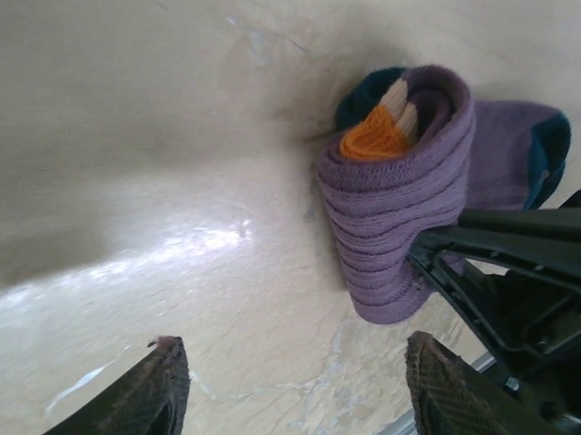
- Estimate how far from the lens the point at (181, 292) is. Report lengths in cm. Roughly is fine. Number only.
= 13
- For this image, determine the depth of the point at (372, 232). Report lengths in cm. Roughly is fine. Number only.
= 14
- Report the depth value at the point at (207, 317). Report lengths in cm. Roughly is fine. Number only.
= 14
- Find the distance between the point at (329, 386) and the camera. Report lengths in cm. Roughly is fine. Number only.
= 21
